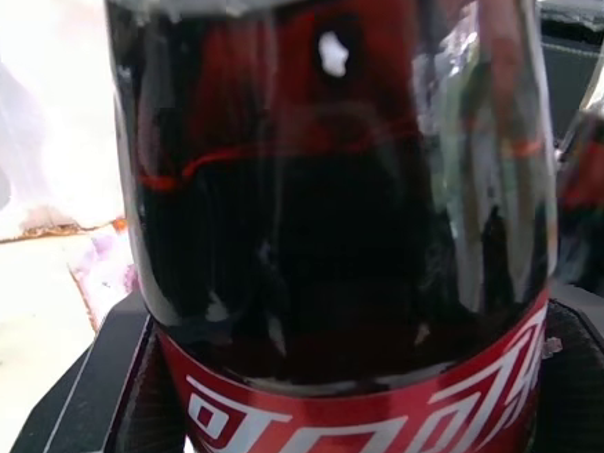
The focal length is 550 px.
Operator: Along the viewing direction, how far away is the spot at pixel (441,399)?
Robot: Somewhere near 0.055 m.
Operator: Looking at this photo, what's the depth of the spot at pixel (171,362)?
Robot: 0.065 m.
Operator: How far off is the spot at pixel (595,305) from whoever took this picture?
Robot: Estimated at 0.072 m.
